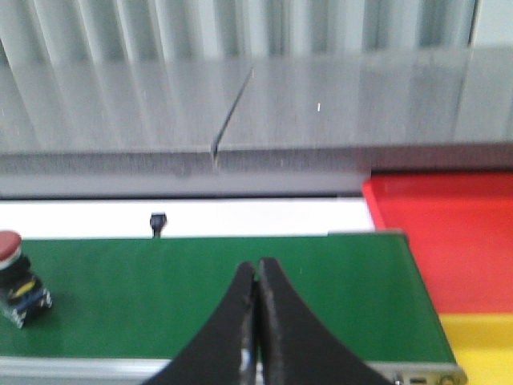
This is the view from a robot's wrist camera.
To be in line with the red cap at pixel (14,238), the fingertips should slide 7.8 in to the left.
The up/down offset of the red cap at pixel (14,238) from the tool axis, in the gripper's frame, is 3.3 in down.
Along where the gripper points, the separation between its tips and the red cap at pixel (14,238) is 7.3 in.
